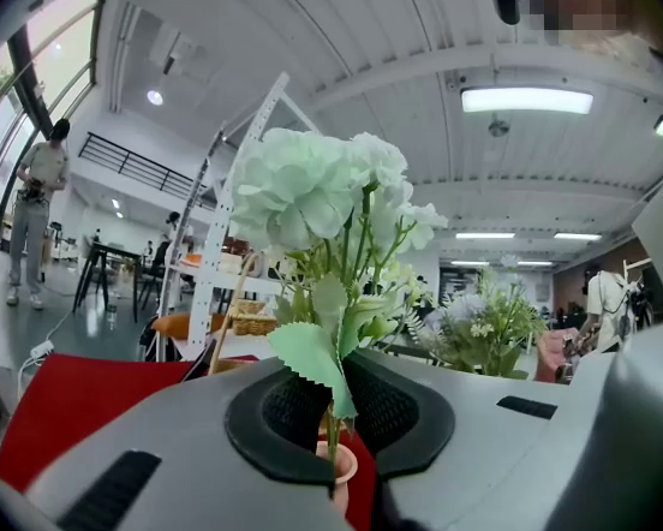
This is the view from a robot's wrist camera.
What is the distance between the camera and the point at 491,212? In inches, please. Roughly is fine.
108 in
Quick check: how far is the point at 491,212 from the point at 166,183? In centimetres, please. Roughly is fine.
799 cm
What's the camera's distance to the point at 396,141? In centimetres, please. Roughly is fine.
187 cm
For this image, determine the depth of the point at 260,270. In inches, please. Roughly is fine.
33 in
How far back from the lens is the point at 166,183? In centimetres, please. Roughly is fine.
384 cm
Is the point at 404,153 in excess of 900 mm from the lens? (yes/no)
yes
